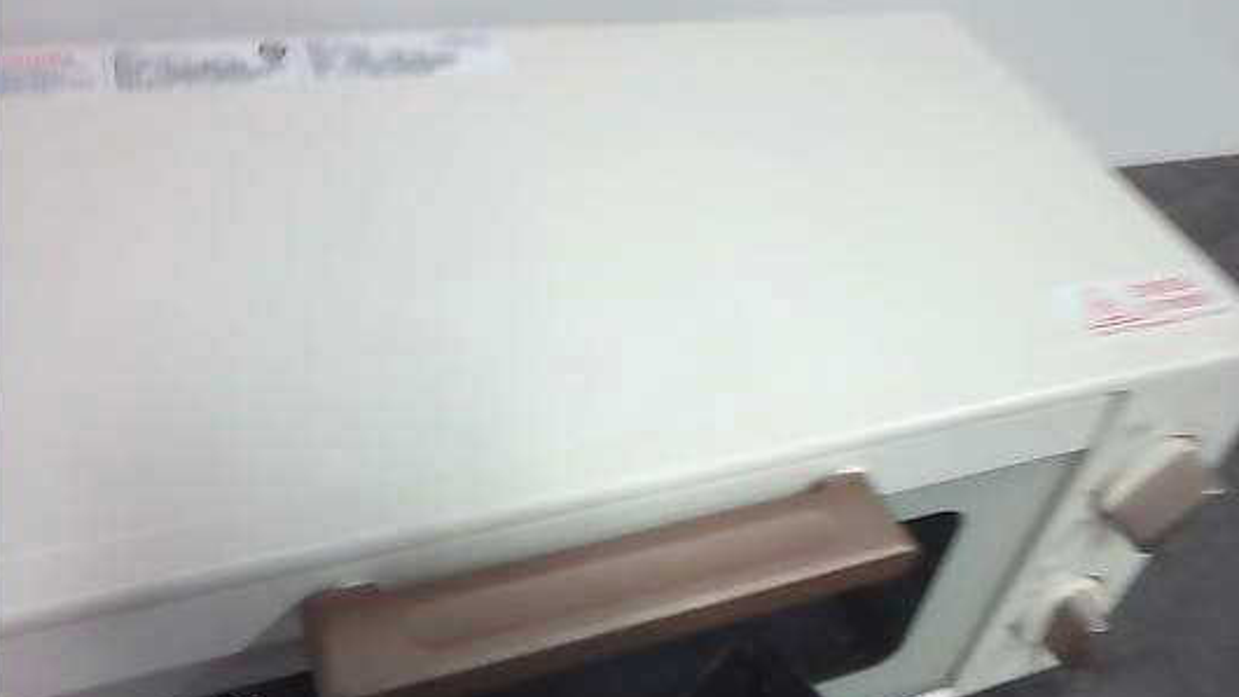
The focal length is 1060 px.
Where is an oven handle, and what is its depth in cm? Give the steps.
Pixel: (606, 597)
Edges: (312, 665), (899, 524)
Size in pixels = √((899 - 312)² + (665 - 524)²) = 604 px
Actual size ≈ 13.2 cm
Depth = focal length · actual size / size in pixels = 1060 · 13.2 / 604 = 23.2 cm
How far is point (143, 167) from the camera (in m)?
0.28
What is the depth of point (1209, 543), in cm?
54.1
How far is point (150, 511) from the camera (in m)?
0.21
